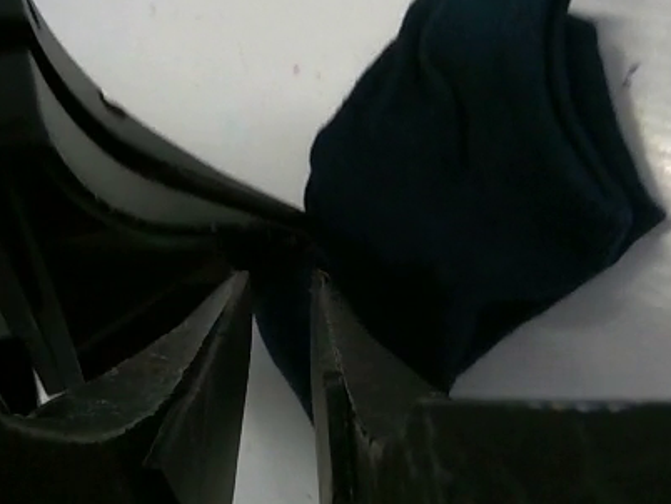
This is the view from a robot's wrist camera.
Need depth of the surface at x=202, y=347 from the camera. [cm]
about 10.2 centimetres
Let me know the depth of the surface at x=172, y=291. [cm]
about 17.9 centimetres
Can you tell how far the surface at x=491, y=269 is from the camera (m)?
about 0.168 metres
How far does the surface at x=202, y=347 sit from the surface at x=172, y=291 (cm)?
about 8.1 centimetres
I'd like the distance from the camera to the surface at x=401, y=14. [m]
about 0.211 metres
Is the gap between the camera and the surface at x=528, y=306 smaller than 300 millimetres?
yes
